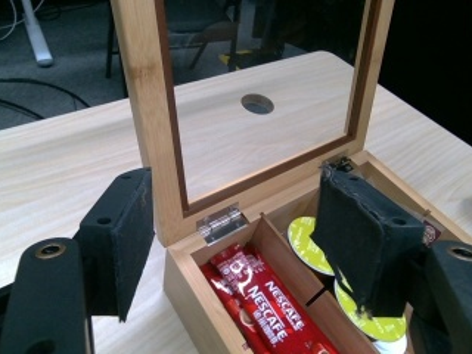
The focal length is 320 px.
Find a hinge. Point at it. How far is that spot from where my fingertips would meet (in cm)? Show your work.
Where the fingertips would meet: pixel (236, 198), depth ≈ 11.4 cm
Hinge: pixel (226, 221), depth ≈ 24.4 cm
Forward = object depth - fingertip depth = 24.4 - 11.4 = 13.0 cm
Right of the fingertips ≈ 0.3 cm
Down from the fingertips ≈ 2.7 cm
Straight-line distance = √(forward² + right² + down²) = √(13.0² + 0.3² + 2.7²) = 13.3 cm
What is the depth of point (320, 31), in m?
0.238
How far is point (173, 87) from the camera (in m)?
0.180
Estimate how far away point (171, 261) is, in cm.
22.4
